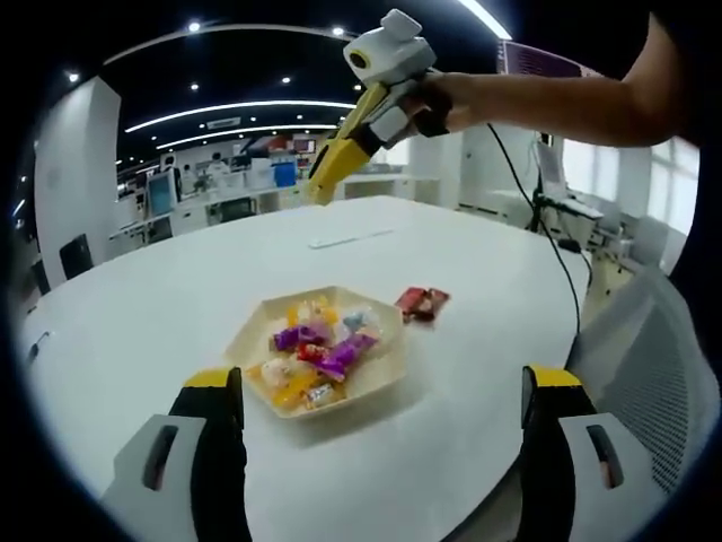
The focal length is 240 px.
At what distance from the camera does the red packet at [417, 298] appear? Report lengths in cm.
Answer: Around 36.8 cm
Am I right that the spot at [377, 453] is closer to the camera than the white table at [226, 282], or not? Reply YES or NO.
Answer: YES
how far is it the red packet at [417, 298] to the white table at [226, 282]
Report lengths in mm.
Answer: Around 387 mm
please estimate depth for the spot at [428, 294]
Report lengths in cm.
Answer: Around 37.9 cm
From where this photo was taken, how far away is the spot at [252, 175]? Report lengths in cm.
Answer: Around 214.6 cm
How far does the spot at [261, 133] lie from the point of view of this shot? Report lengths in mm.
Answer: Around 5305 mm
